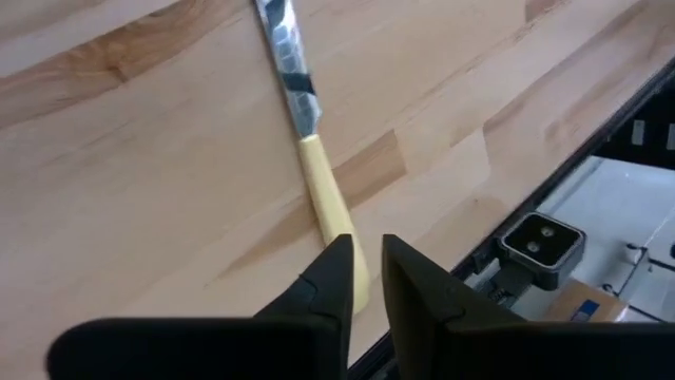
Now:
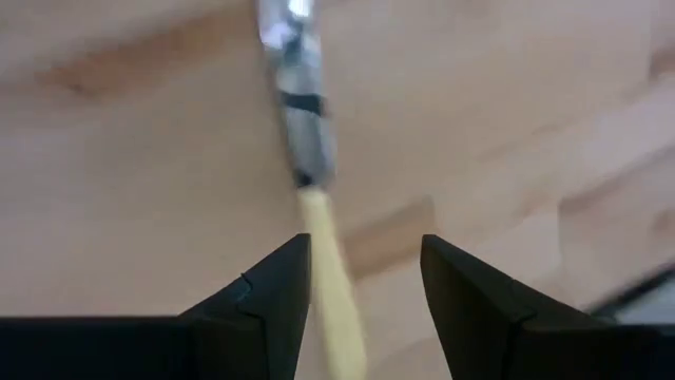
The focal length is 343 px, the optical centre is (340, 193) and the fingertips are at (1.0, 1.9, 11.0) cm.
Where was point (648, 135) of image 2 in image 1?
[532, 67]
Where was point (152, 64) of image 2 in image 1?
[171, 38]
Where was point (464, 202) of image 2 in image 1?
[418, 130]
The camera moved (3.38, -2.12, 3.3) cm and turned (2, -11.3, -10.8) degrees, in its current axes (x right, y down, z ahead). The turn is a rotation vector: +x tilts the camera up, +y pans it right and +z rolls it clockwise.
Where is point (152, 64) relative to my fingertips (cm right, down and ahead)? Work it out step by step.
In image 1: (171, 38)
Lens distortion: small
With the camera's turn undone = (171, 38) rotated by (-2, 11.3, 10.8) degrees = (278, 41)
Parallax in x = 278 − 152 = 126 px
Pixels from centre = 278 − 340 = -62 px
Depth = (focal length × move right − pixels from centre × move ahead) ÷ parallax = (343 × 3.38 − (-62) × 3.3) ÷ 126 = (1159.34 − (-204.6)) ÷ 126 = 1363.94 ÷ 126 = 10.8 cm
Right of the camera = (x − centre x) × depth ÷ focal length = (152 − 340) × 10.8 ÷ 343 = -5.9 cm
Down from the camera = (y − centre y) × depth ÷ focal length = (64 − 193) × 10.8 ÷ 343 = -4.1 cm
From the fingertips = (right, down, depth) − fingertips = (-5.9, -4.1, 10.8) − (1.0, 1.9, 11.0) = (-6.9, -6.0, -0.2) cm
If I closed now, would that point be between the fingertips? no
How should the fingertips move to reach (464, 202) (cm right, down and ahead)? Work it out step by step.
In image 1: (418, 130)
Lens distortion: small
With the camera's turn undone = (418, 130) rotated by (-2, 11.3, 10.8) degrees = (503, 162)
Parallax in y = 162 − 202 = -40 px
Pixels from centre = 162 − 193 = -31 px
Depth = (focal length × move down − pixels from centre × move ahead) ÷ parallax = (343 × (-2.12) − (-31) × 3.3) ÷ (-40) = (-727.16 − (-102.3)) ÷ (-40) = -624.86 ÷ (-40) = 15.6 cm
Right of the camera = (x − centre x) × depth ÷ focal length = (464 − 340) × 15.6 ÷ 343 = 5.6 cm
Down from the camera = (y − centre y) × depth ÷ focal length = (202 − 193) × 15.6 ÷ 343 = 0.4 cm
From the fingertips = (right, down, depth) − fingertips = (5.6, 0.4, 15.6) − (1.0, 1.9, 11.0) = (4.6, -1.5, 4.6) cm
If I closed now, would that point be between the fingertips? no
